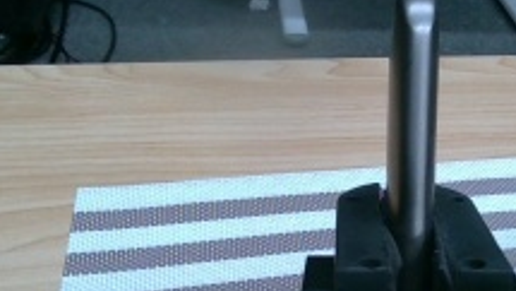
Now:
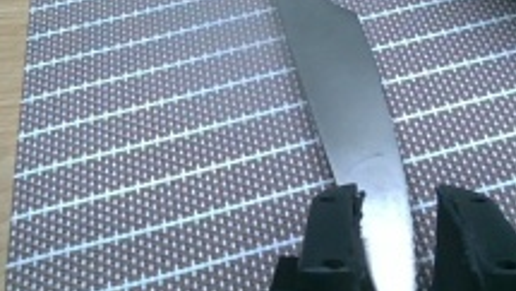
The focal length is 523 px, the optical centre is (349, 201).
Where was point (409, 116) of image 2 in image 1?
out of view
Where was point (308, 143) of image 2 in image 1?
out of view
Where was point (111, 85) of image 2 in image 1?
out of view
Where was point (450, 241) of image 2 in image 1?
on the gripper
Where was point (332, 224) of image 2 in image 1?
on the gripper
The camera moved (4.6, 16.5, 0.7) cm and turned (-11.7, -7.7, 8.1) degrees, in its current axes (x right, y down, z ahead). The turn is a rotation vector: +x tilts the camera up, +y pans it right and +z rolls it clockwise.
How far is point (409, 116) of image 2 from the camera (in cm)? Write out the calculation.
Same point in image 1: out of view, so can't triangulate
Depth by eye ≈ 13.3 cm
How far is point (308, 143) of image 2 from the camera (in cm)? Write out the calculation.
Same point in image 1: out of view, so can't triangulate
Depth by eye ≈ 12.9 cm
